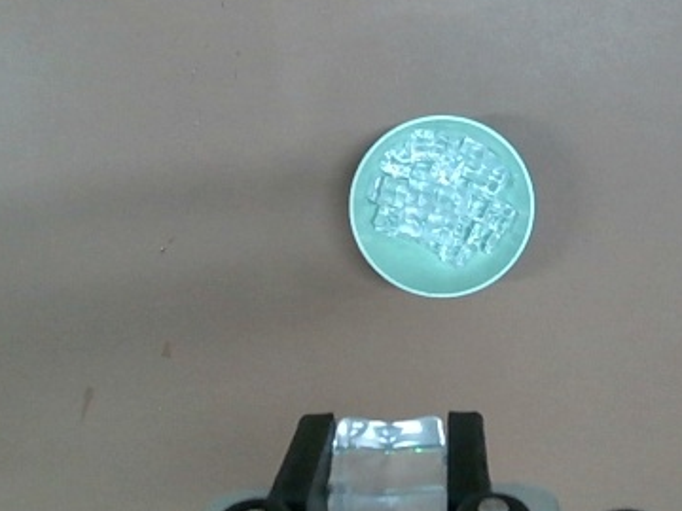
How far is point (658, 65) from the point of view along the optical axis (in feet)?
1.746

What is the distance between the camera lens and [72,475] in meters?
0.680

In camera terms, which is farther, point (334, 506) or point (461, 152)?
point (461, 152)

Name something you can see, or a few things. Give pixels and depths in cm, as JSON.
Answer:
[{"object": "ice cube", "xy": [389, 489], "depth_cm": 14.2}, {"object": "bowl", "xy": [377, 246], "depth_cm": 55.9}]

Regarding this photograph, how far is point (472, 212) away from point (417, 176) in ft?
0.165

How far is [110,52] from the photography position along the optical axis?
23.09 inches

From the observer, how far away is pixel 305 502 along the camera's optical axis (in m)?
0.131

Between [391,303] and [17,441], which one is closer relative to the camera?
[391,303]

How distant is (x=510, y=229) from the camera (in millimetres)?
542

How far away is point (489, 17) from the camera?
54.1 centimetres

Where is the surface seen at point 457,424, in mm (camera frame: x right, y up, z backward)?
(24, -34, -152)

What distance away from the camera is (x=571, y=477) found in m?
0.625

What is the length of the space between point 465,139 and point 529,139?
0.190ft

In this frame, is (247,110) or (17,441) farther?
(17,441)

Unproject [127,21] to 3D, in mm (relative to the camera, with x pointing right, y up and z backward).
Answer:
(-164, 182, -579)

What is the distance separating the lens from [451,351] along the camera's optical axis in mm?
610

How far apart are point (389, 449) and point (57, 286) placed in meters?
0.548

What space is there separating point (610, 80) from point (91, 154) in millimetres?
415
